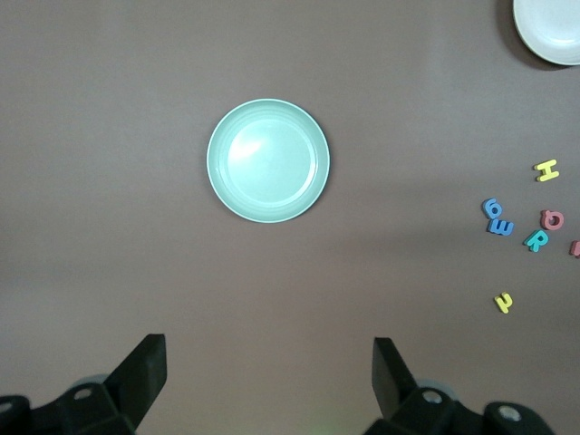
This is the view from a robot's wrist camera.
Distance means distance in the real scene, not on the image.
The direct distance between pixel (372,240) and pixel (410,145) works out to 17.4 centimetres.
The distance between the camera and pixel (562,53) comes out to 54.9 centimetres.
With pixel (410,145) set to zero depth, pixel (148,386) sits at -45.5 centimetres.
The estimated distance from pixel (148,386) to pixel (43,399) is 75.1 centimetres.
